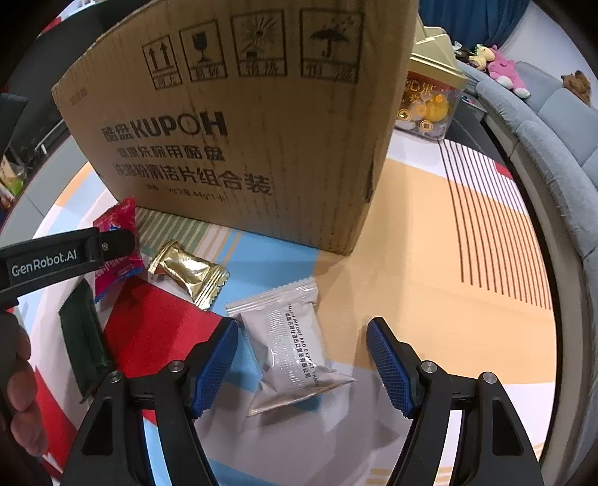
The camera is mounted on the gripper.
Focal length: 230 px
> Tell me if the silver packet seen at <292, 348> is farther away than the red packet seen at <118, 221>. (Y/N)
N.
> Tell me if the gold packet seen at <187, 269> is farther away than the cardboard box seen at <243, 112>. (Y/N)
Y.
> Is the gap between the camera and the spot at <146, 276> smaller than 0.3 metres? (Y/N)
Y.
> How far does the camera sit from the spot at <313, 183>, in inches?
It's 3.9 inches away.
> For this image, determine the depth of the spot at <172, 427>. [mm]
Approximately 45 millimetres.
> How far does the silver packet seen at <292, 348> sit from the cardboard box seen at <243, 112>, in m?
My estimate is 0.100 metres.
